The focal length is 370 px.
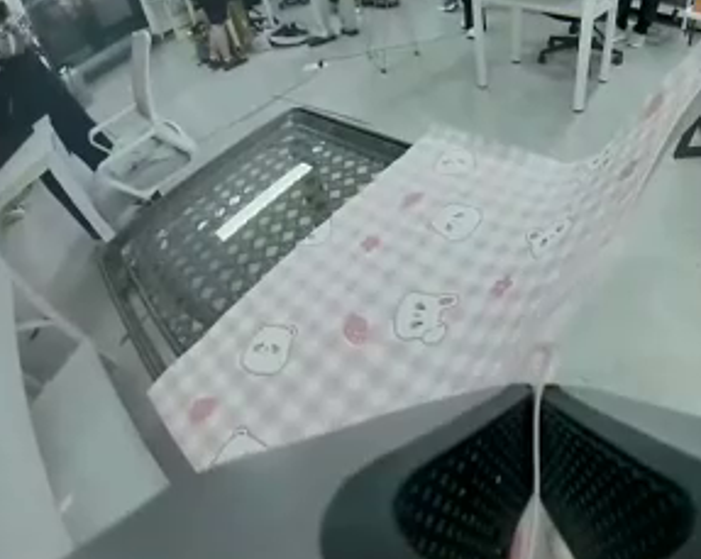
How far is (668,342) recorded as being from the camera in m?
0.874

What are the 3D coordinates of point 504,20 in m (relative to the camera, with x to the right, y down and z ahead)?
(1.209, -2.352, 2.635)

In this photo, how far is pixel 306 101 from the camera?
98.28 inches

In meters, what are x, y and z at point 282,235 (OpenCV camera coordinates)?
(-0.125, -0.077, 0.714)

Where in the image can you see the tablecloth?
(448, 262)

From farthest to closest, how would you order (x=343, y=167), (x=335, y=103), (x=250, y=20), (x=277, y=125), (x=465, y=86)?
(x=250, y=20) → (x=335, y=103) → (x=465, y=86) → (x=277, y=125) → (x=343, y=167)

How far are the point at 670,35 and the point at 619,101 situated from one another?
1544mm

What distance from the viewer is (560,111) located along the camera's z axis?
1.668 m

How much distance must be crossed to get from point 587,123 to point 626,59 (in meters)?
1.044

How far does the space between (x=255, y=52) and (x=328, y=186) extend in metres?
3.590

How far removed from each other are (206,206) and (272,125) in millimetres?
288

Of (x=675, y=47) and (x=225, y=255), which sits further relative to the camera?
(x=675, y=47)

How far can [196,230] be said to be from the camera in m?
0.805

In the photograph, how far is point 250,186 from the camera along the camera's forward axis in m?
0.840

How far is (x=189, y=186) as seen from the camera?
0.903 m

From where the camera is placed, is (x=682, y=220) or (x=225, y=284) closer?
(x=225, y=284)

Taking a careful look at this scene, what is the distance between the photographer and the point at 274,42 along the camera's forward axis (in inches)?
135.49

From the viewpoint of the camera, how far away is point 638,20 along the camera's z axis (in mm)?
1787
